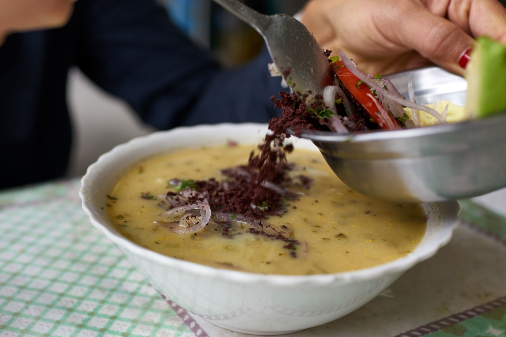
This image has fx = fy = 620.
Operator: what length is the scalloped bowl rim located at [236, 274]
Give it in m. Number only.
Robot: 0.145
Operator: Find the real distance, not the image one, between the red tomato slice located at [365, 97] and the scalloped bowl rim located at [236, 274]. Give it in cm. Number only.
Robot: 11.4
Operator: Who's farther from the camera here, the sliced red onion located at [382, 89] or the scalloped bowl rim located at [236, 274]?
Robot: sliced red onion
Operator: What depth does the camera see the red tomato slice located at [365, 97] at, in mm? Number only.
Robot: 302
